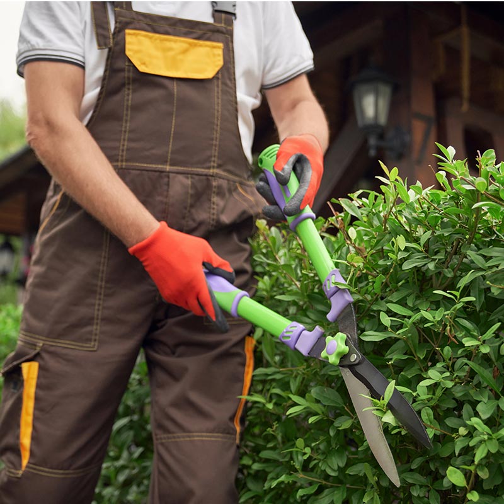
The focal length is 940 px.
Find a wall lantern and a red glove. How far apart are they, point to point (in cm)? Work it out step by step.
Wall lantern: pixel (377, 112), depth ≈ 359.6 cm
Red glove: pixel (181, 267), depth ≈ 147.7 cm
Gap across the image ≈ 80.9 cm
Depth gap = 359.6 - 147.7 = 211.9 cm
Straight-line distance = √(gap across the image² + depth gap²) = √(80.9² + 211.9²) = 226.8 cm
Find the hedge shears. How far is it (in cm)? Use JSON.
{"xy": [321, 341], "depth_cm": 138.9}
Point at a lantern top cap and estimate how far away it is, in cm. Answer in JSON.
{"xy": [372, 77], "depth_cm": 356.8}
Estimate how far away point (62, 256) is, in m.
1.60
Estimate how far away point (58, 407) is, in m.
1.55
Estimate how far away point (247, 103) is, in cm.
173.2
